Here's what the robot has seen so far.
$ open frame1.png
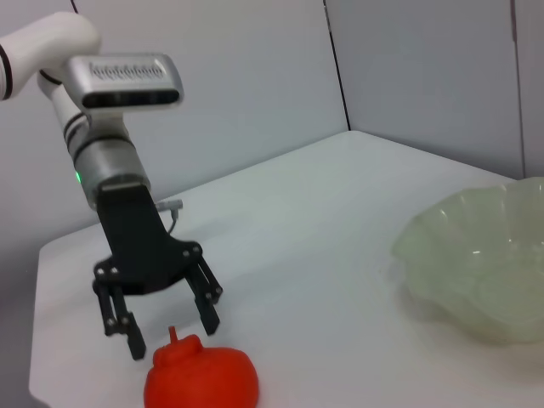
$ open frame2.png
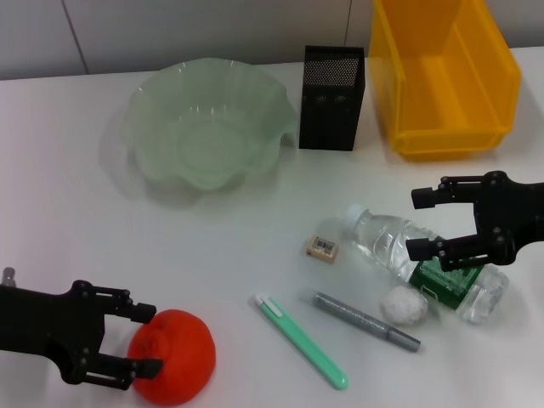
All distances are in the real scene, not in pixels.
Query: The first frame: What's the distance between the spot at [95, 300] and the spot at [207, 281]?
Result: 25.0 centimetres.
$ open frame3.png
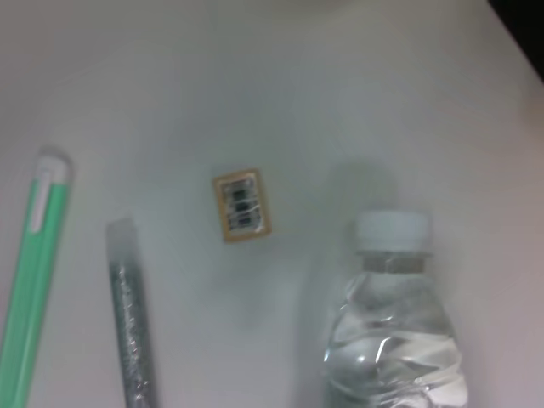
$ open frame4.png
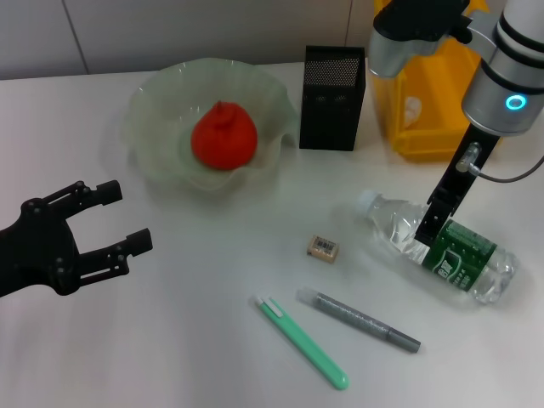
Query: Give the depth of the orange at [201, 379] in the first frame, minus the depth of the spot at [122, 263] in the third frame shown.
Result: 11.7 centimetres.
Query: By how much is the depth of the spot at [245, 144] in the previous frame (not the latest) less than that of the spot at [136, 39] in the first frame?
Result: 54.7 centimetres.
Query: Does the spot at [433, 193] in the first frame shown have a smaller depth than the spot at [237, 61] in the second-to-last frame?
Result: No.
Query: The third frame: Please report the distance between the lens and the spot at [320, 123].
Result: 25.9 centimetres.
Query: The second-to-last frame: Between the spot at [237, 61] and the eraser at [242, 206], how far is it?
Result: 7.4 centimetres.
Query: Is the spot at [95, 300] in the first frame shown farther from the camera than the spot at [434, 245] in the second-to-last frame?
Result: Yes.
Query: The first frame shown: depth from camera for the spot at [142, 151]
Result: 87.1 centimetres.
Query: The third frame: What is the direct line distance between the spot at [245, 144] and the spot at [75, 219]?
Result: 9.3 centimetres.
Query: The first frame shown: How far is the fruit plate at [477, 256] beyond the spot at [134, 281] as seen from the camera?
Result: 9.6 centimetres.
